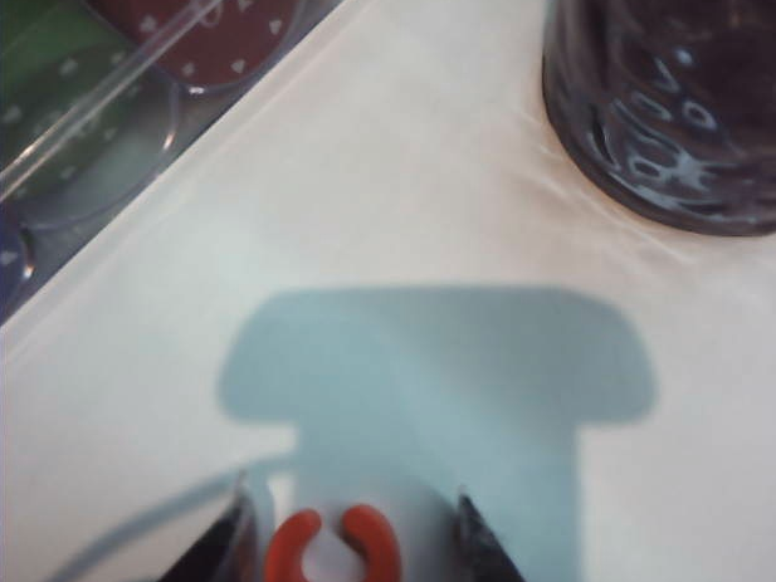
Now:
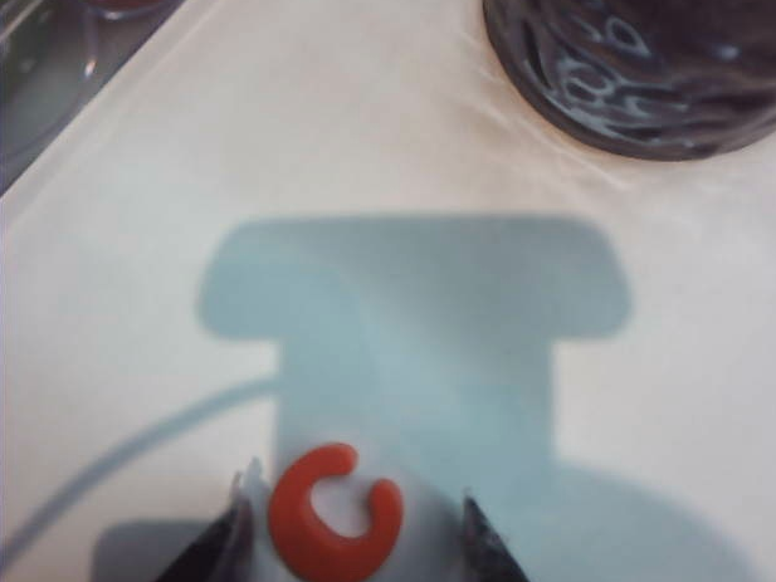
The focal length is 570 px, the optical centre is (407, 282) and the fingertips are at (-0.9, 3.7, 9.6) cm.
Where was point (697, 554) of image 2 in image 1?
out of view
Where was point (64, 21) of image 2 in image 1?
[149, 96]
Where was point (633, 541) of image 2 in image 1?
out of view
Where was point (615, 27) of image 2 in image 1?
[690, 108]
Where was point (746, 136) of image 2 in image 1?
out of view
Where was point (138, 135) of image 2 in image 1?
[207, 202]
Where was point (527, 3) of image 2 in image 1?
[594, 82]
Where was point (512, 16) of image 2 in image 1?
[575, 95]
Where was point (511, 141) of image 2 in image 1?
[571, 213]
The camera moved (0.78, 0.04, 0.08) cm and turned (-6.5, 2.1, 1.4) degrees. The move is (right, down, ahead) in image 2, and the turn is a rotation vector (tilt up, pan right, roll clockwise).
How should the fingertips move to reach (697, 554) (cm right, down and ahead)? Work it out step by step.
Same point in image 1: out of view, so can't triangulate
Depth ≈ 10.4 cm
Right of the camera = (x - centre x) × depth / focal length = (697 - 407) × 10.4 / 570 = 5.3 cm
Down from the camera = (y - centre y) × depth / focal length = (554 - 282) × 10.4 / 570 = 5.0 cm
From the fingertips = (right, down, depth) - fingertips = (5.3, 5.0, 10.4) - (-0.9, 3.7, 9.6) = (6.2, 1.3, 0.8) cm
Would the fingertips close on that exact spot? no
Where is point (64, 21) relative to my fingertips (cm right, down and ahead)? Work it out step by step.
Same point in image 1: (149, 96)
Lens distortion: small
Corrected for the turn = (149, 96) rotated by (6.5, -2.1, -1.4) degrees = (105, 24)
Shift in x = 105 - 64 = 41 px
Pixels from centre = 105 - 407 = -302 px
Depth = (focal length × move right - pixels from centre × move ahead) / shift = (570 × 0.78 - (-302) × 0.08) / 41 = (444.6 - (-24.16)) / 41 = 468.76 / 41 = 11.4 cm
Right of the camera = (x - centre x) × depth / focal length = (64 - 407) × 11.4 / 570 = -6.9 cm
Down from the camera = (y - centre y) × depth / focal length = (21 - 282) × 11.4 / 570 = -5.2 cm
From the fingertips = (right, down, depth) - fingertips = (-6.9, -5.2, 11.4) - (-0.9, 3.7, 9.6) = (-6.0, -8.9, 1.8) cm
Would the fingertips close on that exact spot? no
